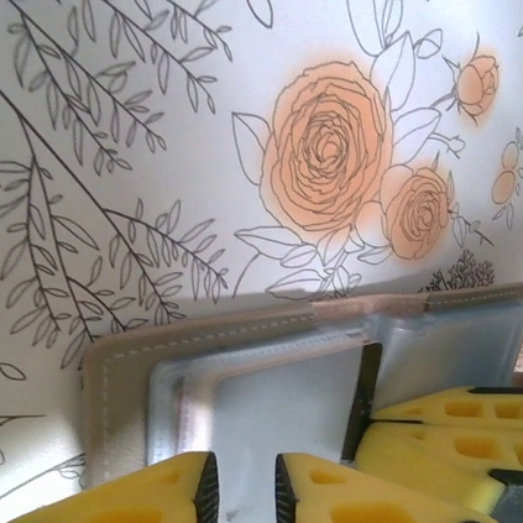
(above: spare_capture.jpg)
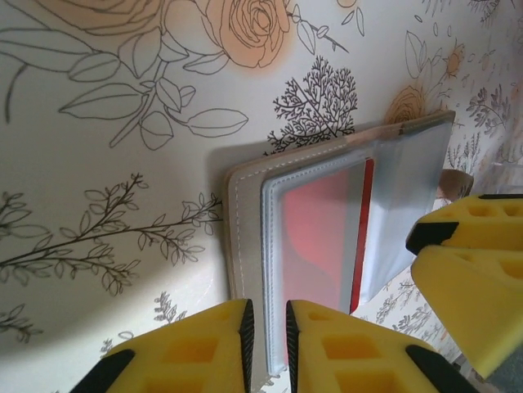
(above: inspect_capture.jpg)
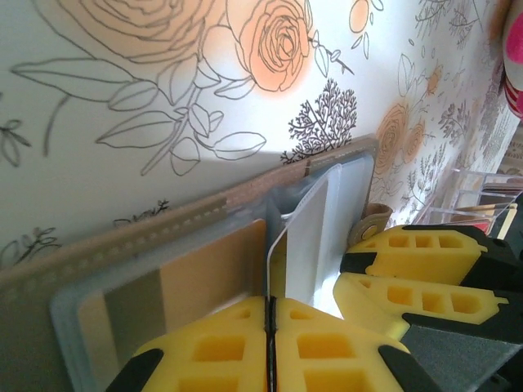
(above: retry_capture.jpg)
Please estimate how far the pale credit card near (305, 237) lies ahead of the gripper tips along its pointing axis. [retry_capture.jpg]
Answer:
About 0.03 m, forward only.
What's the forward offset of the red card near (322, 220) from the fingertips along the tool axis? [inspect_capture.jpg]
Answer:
Estimated 0.04 m.
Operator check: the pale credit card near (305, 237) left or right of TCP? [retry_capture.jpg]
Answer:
Right, I think.
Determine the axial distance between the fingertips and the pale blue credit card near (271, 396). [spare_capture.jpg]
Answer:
0.02 m along the approach axis.
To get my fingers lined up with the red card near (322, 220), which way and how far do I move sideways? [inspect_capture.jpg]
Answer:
0.02 m right, approximately.
